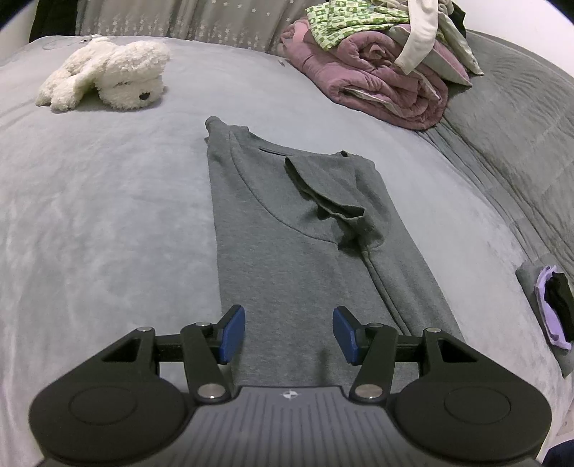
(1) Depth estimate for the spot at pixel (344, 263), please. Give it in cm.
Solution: 26.5 cm
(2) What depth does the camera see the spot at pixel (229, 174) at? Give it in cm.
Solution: 28.8 cm
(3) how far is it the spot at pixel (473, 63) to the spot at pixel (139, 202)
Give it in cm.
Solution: 125.0 cm
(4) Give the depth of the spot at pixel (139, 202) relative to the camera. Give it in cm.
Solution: 22.8 cm
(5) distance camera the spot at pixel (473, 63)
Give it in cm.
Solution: 69.5 cm
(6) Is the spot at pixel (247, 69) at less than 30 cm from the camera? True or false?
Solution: false
